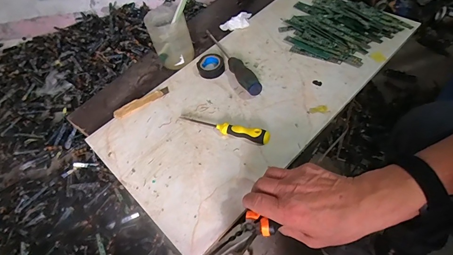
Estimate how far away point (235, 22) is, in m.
0.639
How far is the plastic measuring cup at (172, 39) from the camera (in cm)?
58.2
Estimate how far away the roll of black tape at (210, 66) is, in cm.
57.7
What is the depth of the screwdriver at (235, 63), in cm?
57.6
